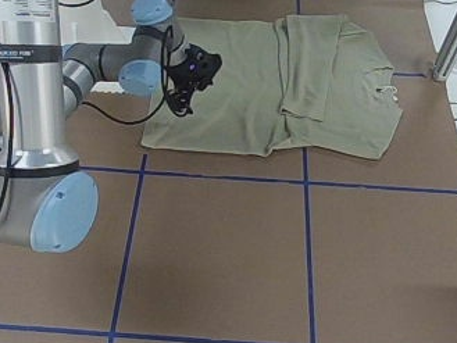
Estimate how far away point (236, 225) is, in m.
1.17
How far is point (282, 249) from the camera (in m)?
1.13
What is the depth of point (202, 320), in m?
1.04
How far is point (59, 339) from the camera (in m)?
1.01
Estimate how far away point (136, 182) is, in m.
1.23
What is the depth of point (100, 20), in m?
1.35
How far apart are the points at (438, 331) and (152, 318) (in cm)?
57.4
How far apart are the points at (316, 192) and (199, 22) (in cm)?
69.0
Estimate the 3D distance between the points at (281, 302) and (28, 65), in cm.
67.9
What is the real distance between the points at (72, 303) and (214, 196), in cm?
39.9
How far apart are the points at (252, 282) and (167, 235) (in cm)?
21.8
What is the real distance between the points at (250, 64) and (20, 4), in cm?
91.3
